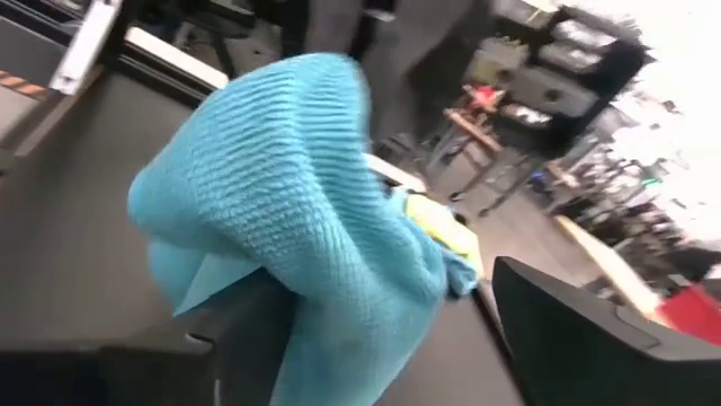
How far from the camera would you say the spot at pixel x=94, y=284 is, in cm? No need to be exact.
30 cm.
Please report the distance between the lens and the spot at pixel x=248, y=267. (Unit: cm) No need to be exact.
9 cm.
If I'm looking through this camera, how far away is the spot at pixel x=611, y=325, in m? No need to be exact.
0.07 m.
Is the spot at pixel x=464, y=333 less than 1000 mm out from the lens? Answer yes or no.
Yes.
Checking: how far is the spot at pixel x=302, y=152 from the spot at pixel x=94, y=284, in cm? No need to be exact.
32 cm.
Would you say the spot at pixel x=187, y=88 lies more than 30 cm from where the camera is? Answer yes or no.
Yes.
